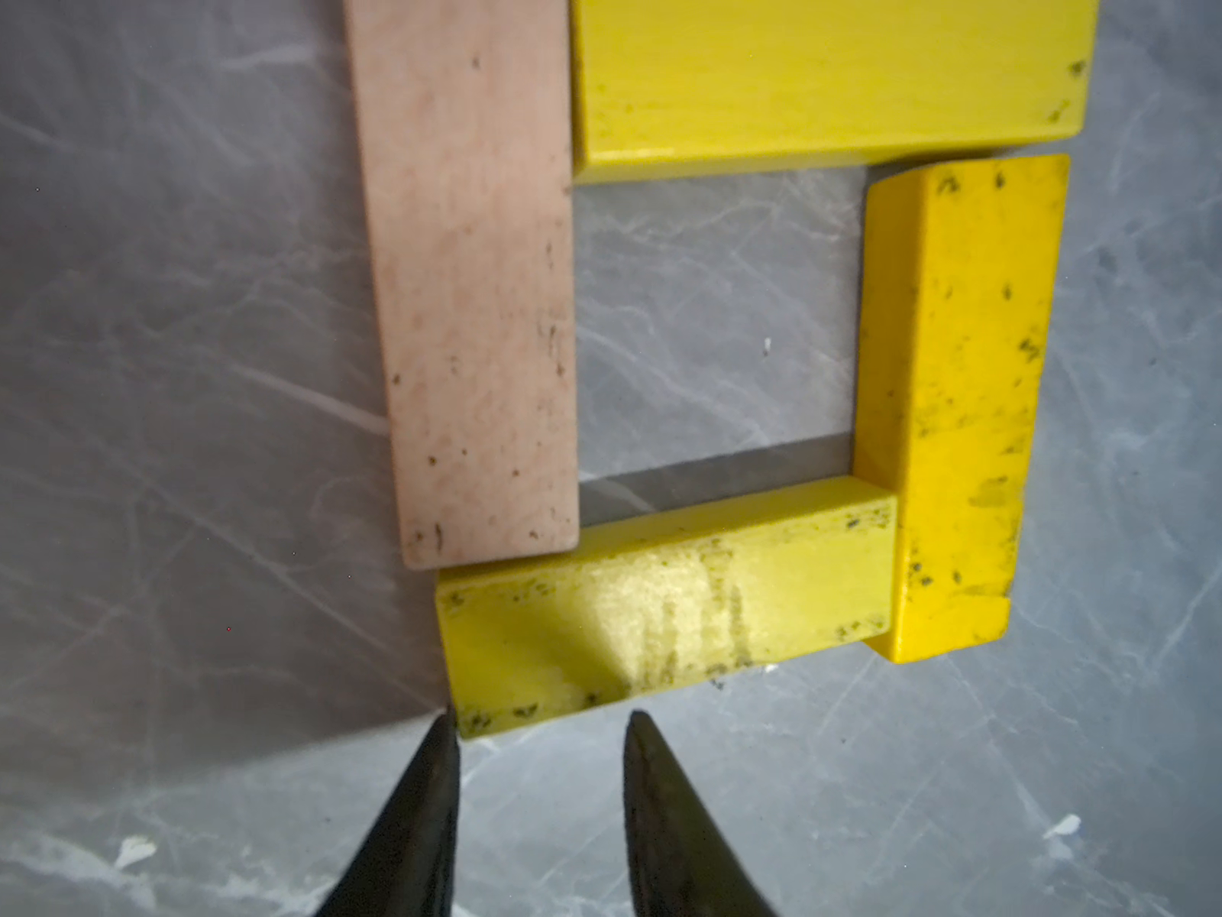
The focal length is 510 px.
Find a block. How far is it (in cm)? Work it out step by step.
Pixel: (961, 234)
Endpoints: (915, 660), (970, 161)
Size in the image = sqrt((970 - 915)^2 + (660 - 161)^2) = 502 px
Actual size ≈ 9.2 cm
Distance from the camera = focal length * actual size / size in the image = 510 * 9.2 / 502 = 9.3 cm
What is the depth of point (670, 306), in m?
0.10
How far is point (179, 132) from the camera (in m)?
0.07
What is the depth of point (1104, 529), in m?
0.13
